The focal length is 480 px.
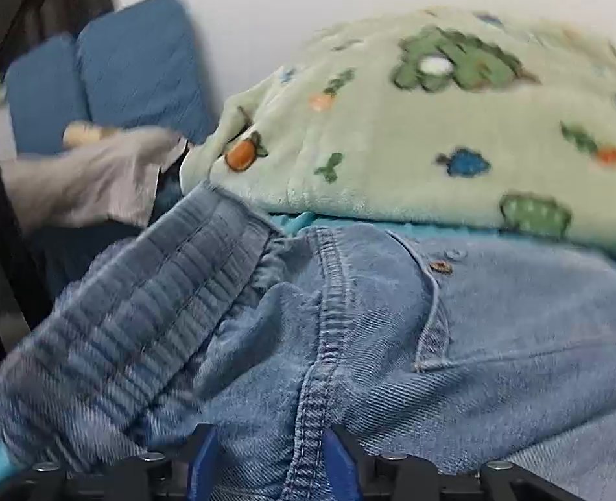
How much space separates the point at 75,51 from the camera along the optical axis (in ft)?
3.820

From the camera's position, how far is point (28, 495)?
7.0cm

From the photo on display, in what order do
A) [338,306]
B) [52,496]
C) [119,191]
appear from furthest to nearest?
[119,191] > [338,306] > [52,496]

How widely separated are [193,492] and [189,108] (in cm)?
117.4

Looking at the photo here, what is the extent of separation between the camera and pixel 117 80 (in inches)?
45.65

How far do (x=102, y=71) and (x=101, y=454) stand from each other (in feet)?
4.166

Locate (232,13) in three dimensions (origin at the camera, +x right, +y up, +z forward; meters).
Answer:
(-0.177, 0.606, 1.112)

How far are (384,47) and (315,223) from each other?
0.289 metres

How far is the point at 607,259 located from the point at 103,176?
0.813 meters

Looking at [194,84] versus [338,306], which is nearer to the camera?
[338,306]

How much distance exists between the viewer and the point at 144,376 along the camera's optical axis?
13.9cm

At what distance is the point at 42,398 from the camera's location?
123mm

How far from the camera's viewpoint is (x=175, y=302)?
153 millimetres

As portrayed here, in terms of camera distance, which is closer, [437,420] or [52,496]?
[52,496]

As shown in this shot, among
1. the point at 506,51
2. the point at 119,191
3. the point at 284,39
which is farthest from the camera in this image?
the point at 284,39

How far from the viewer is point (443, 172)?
0.498 meters

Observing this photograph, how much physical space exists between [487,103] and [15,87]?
1340 mm

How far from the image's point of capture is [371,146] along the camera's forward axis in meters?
0.548

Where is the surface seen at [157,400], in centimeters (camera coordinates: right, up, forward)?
(-4.6, -4.5, 13.8)

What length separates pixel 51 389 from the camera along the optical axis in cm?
12.5

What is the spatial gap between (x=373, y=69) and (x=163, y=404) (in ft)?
1.902

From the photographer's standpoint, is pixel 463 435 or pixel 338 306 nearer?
pixel 463 435

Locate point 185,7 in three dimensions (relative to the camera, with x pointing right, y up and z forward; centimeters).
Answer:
(-29.4, 62.9, 109.8)
